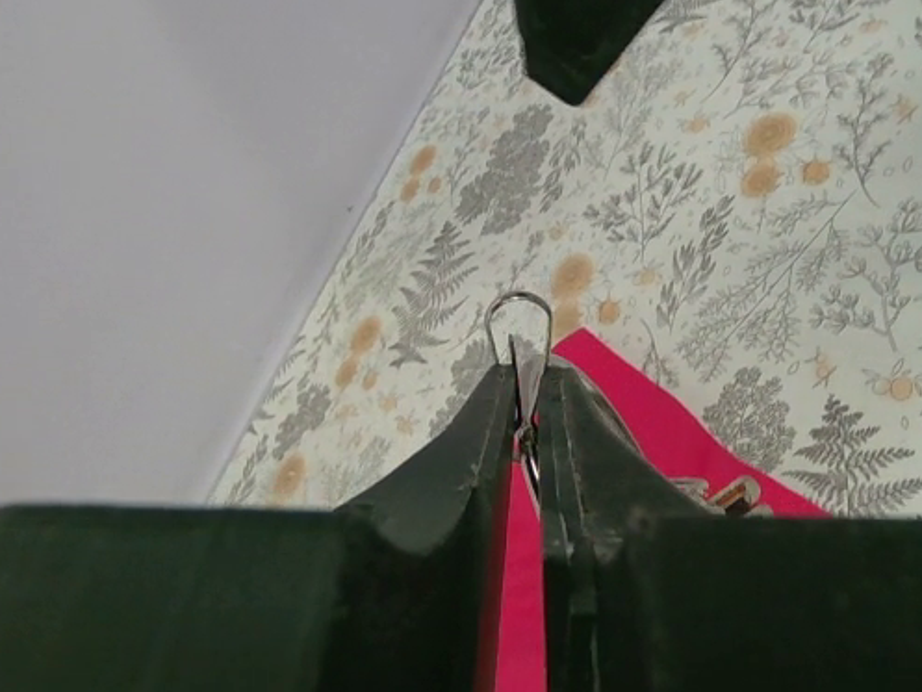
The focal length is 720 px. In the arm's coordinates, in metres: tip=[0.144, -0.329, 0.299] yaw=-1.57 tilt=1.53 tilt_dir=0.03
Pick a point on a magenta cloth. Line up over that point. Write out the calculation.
Magenta cloth: pixel (678, 444)
Going straight down, the gripper lands at: (862, 633)
Offset right in the picture: about -0.075 m
Offset up in the picture: about 0.111 m
Picture right, in the arm's axes = (cos(yaw), sin(yaw)) = (cos(-1.57), sin(-1.57)) = (0.001, -1.000)
Picture up, in the arm's axes = (-sin(yaw), cos(yaw)) = (1.000, 0.001)
Move = offset right * picture right + offset up * picture up = -0.075 * (0.001, -1.000) + 0.111 * (1.000, 0.001) = (0.111, 0.075) m
New position = tip + move = (0.144, -0.329) + (0.111, 0.075) = (0.255, -0.254) m
Length of the move = sqrt(0.111^2 + 0.075^2) = 0.134 m
Lined up to begin with (within 0.02 m)? 0.134 >= 0.02, so no
